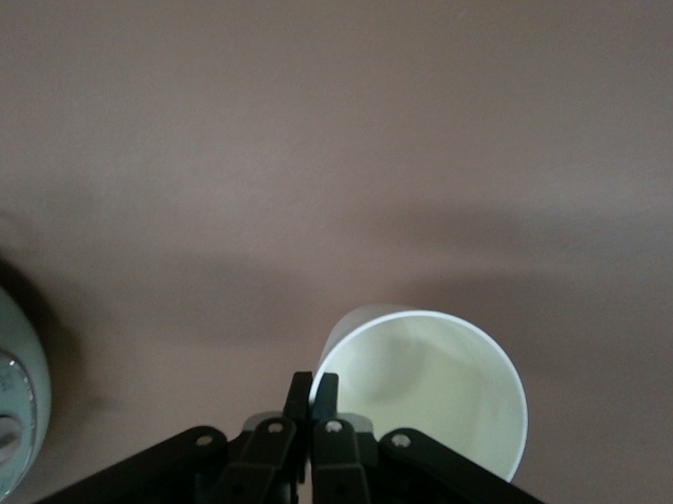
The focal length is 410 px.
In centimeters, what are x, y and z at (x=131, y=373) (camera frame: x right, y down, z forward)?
(-18.1, 10.2, 35.2)

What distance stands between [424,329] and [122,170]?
0.273 meters

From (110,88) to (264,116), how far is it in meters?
0.126

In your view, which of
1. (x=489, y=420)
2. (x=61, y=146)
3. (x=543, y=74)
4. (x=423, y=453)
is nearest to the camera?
(x=423, y=453)

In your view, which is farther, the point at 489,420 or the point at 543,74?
the point at 543,74

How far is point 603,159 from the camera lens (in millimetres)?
309

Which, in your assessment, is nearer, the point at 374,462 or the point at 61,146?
the point at 374,462

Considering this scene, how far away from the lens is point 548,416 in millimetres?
337

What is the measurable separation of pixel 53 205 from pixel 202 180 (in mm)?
130

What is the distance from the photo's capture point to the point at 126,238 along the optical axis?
33.7 cm

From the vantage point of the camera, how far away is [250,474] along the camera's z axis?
9.0 centimetres

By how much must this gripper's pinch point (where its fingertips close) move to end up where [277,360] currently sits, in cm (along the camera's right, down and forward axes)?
(-4.3, 2.6, 17.9)

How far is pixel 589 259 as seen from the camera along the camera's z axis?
31.9cm

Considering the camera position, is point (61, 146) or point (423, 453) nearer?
point (423, 453)

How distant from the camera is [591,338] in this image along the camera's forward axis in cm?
32.6

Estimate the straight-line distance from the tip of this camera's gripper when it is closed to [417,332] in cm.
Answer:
7.3

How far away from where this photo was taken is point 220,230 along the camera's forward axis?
0.332 metres

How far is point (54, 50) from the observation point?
321mm

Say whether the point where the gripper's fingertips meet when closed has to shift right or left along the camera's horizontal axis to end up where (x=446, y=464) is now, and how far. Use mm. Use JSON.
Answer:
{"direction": "right", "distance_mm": 37}

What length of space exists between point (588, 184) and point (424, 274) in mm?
143

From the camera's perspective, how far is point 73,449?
0.364 m

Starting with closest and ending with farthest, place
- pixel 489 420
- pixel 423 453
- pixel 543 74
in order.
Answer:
pixel 423 453 → pixel 489 420 → pixel 543 74

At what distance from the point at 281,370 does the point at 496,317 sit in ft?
0.601

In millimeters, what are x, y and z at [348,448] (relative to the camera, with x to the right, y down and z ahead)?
(2, 51, 107)

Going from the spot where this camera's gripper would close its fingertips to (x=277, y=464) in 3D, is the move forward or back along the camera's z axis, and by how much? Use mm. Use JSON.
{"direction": "back", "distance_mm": 67}

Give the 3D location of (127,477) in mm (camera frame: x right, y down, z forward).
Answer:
(-50, 52, 95)

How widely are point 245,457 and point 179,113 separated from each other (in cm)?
29.4
